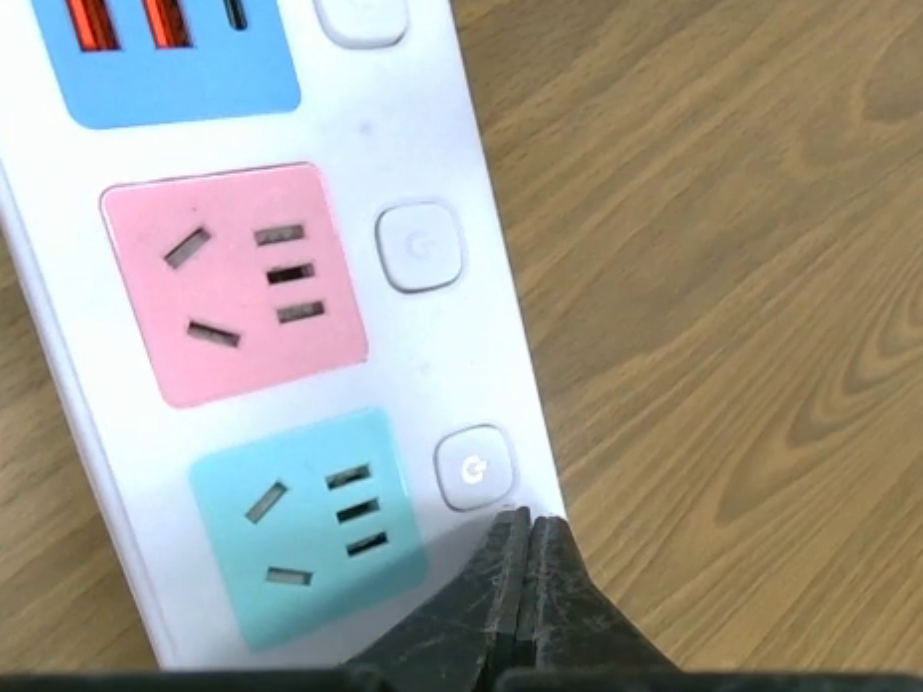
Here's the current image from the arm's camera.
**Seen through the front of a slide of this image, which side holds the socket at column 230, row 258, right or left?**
left

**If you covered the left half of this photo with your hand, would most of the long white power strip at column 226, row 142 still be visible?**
no

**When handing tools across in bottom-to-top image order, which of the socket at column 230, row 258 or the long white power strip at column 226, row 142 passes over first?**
the socket

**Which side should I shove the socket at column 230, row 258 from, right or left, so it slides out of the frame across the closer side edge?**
right

